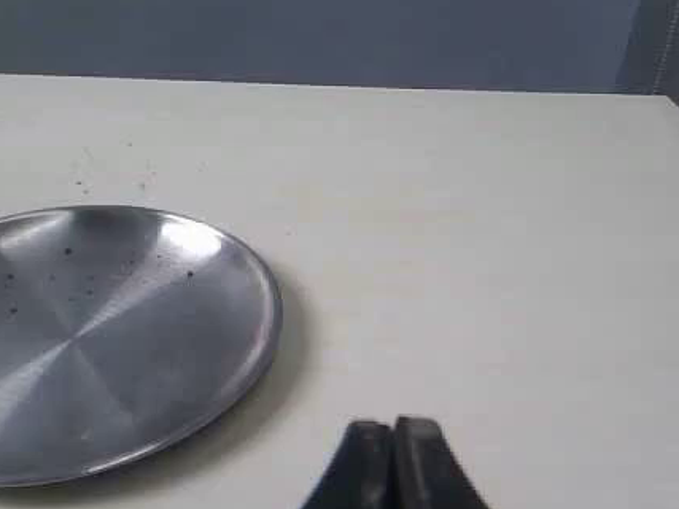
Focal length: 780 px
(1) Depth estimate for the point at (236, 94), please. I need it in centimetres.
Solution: I'd estimate 65.3 centimetres.
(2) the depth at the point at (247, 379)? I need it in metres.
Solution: Roughly 0.367 metres from the viewpoint.
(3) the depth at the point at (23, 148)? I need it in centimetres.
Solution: It's roughly 55.9 centimetres from the lens.
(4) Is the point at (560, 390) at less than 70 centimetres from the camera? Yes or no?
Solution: yes
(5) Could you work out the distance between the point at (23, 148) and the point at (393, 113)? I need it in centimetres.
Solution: Roughly 27.4 centimetres in a straight line.
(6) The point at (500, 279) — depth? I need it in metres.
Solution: It's about 0.457 metres away.
